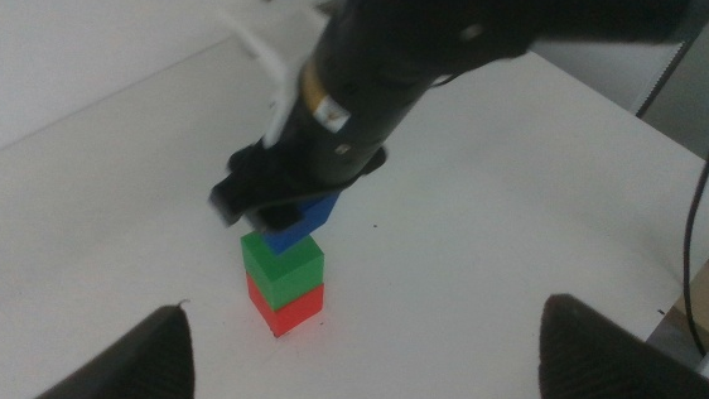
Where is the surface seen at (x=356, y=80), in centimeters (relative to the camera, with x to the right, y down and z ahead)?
(0.1, -5.3, 25.3)

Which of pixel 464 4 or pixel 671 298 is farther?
pixel 671 298

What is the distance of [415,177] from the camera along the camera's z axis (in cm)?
63.1

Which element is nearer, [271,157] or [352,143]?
[352,143]

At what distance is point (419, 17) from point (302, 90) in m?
0.10

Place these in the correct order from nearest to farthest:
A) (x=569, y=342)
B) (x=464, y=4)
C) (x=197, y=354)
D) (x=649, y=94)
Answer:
(x=569, y=342) < (x=464, y=4) < (x=197, y=354) < (x=649, y=94)

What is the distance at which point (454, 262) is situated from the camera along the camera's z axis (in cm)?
57.2

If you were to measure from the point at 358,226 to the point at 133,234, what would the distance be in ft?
0.75

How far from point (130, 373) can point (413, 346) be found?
0.45 metres

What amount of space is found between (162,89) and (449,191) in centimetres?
37.1

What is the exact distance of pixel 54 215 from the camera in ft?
1.94

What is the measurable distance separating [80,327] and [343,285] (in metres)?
0.24

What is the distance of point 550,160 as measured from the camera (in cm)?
65.0

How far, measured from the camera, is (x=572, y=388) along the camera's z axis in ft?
0.34

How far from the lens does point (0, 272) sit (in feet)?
1.81

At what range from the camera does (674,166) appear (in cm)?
65.3

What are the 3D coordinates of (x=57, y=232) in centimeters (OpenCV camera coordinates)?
(-30.1, 3.4, 58.0)

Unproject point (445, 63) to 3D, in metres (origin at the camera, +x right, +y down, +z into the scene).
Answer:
(0.035, -0.052, 0.220)

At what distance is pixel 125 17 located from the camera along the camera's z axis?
64.2cm

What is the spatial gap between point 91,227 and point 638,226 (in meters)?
0.57

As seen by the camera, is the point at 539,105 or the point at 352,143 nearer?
the point at 352,143

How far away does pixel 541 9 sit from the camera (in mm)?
195

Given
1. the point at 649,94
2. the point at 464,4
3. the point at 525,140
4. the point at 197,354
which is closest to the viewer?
the point at 464,4
